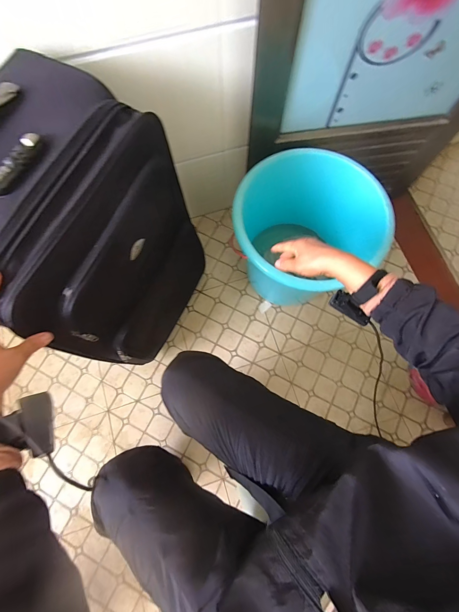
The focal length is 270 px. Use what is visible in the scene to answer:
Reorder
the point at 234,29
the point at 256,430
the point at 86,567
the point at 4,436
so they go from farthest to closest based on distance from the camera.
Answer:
the point at 86,567 → the point at 234,29 → the point at 256,430 → the point at 4,436

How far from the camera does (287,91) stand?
0.633m

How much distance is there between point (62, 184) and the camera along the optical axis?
1.281 feet

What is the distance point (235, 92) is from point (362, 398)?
3.093 ft

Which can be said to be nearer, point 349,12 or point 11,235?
point 11,235

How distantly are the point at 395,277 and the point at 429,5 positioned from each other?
1.791 feet

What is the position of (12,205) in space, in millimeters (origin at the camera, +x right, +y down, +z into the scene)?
(-296, -137, 374)

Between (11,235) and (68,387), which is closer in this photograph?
(11,235)

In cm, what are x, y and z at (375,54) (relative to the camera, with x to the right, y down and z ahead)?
(30.8, -53.3, 58.0)

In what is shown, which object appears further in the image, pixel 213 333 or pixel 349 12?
pixel 349 12

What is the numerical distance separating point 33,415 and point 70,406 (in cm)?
70.0

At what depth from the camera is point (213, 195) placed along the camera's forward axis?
3.165ft

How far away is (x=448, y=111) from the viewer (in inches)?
28.98

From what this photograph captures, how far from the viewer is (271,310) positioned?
0.984m

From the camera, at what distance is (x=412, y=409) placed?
873mm

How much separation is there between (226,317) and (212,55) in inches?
27.53

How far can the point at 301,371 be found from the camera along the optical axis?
92.9 centimetres

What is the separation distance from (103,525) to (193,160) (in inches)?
36.16

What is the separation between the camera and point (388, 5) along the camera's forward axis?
50.2 cm

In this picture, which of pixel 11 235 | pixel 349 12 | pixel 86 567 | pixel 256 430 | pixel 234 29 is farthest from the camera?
pixel 349 12

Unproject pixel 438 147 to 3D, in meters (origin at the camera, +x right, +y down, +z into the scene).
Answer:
(0.657, -0.498, 0.863)

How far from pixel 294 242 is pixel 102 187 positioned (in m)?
0.327

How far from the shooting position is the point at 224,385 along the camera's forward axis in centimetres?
50.1
